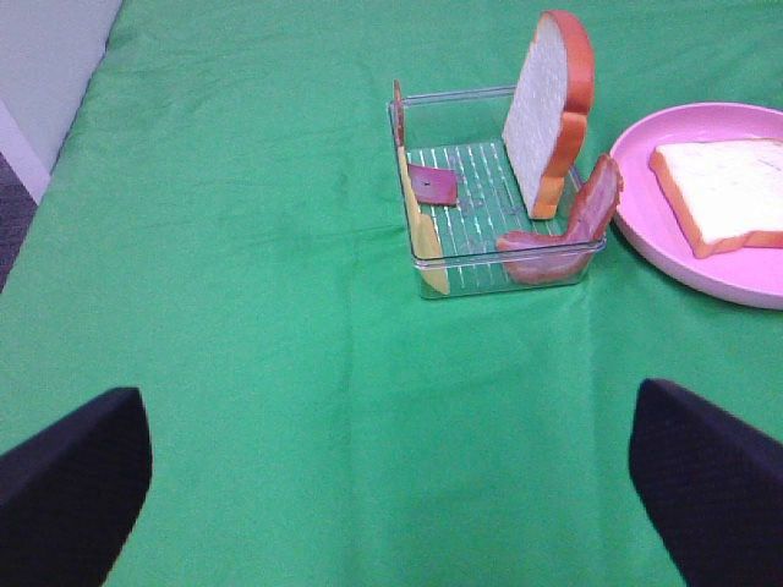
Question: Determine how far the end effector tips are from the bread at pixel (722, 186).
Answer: 17.3 inches

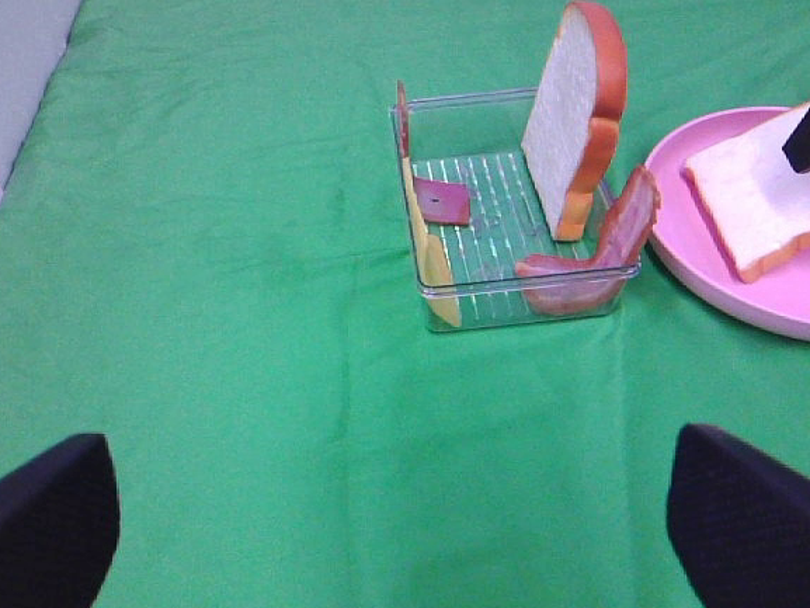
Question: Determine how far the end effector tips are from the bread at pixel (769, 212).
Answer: 17.0 inches

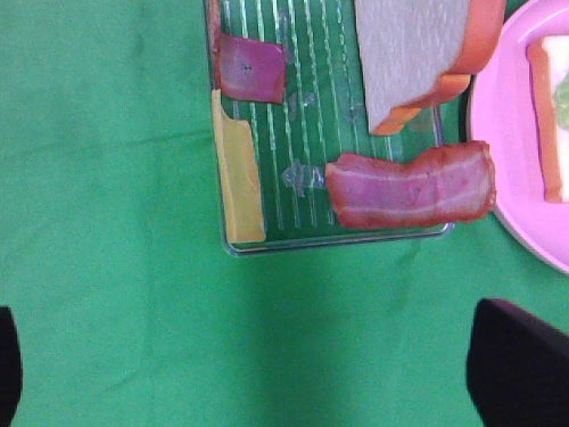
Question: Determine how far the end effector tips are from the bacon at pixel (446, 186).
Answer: 9.2 inches

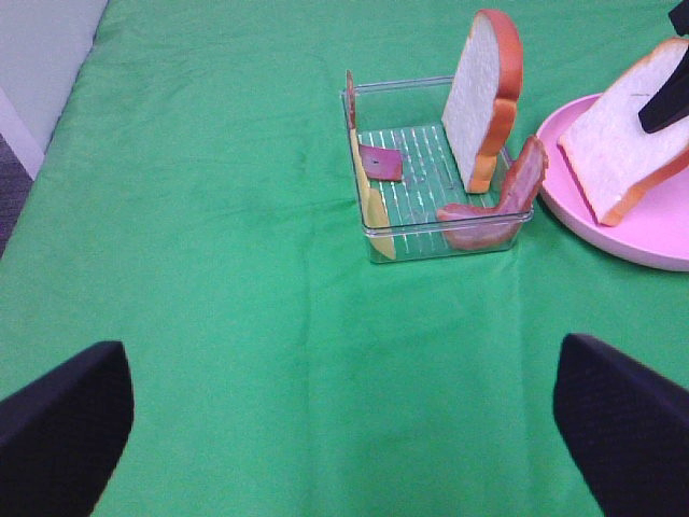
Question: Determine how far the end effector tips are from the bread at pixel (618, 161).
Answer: 15.9 inches

